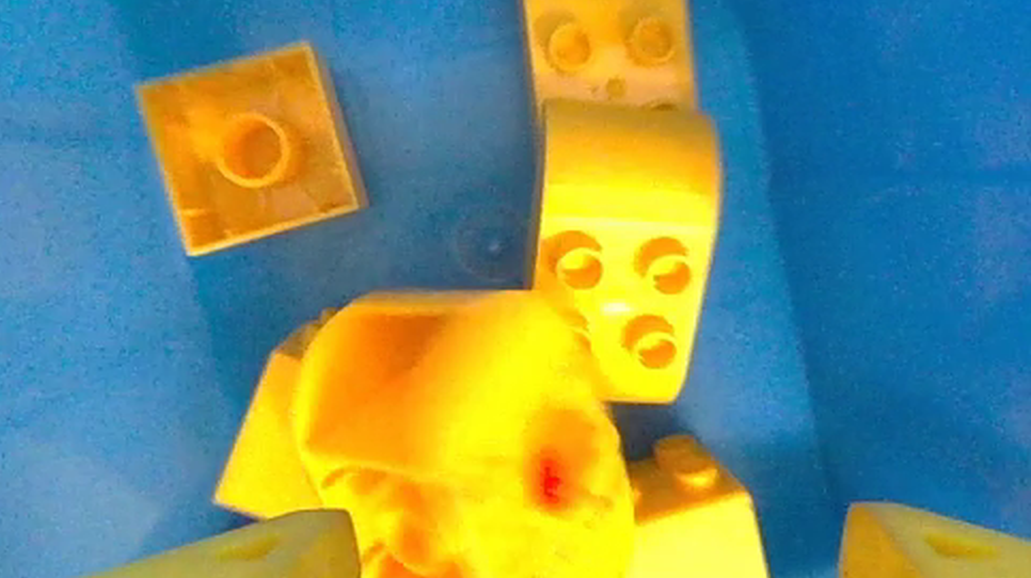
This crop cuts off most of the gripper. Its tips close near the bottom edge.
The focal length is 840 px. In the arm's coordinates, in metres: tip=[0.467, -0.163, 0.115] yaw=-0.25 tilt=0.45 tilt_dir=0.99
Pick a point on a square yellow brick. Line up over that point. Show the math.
Square yellow brick: at (248, 133)
Going straight down, the gripper lands at: (555, 455)
Error right in the image: about -0.053 m
Error up in the image: about 0.054 m
Image right, in the arm's axes = (cos(yaw), sin(yaw)) = (cos(-0.25), sin(-0.25)) = (0.969, -0.247)
Image up, in the arm's axes = (-sin(yaw), cos(yaw)) = (0.247, 0.969)
Move = error right * image right + error up * image up = -0.053 * (0.969, -0.247) + 0.054 * (0.247, 0.969) = (-0.038, 0.065) m
New position = tip + move = (0.467, -0.163) + (-0.038, 0.065) = (0.429, -0.098) m
Distance to move = sqrt((-0.038)^2 + 0.065^2) = 0.075 m
Lined up before moving (within 0.02 m)? 0.075 >= 0.02, so no
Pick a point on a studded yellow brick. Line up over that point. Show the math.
Studded yellow brick: at (605, 9)
Going straight down, the gripper lands at: (555, 455)
Error right in the image: about 0.013 m
Error up in the image: about 0.078 m
Image right, in the arm's axes = (cos(yaw), sin(yaw)) = (cos(-0.25), sin(-0.25)) = (0.969, -0.247)
Image up, in the arm's axes = (-sin(yaw), cos(yaw)) = (0.247, 0.969)
Move = error right * image right + error up * image up = 0.013 * (0.969, -0.247) + 0.078 * (0.247, 0.969) = (0.032, 0.072) m
New position = tip + move = (0.467, -0.163) + (0.032, 0.072) = (0.499, -0.091) m
Distance to move = sqrt(0.032^2 + 0.072^2) = 0.079 m
Lined up before moving (within 0.02 m)? 0.079 >= 0.02, so no
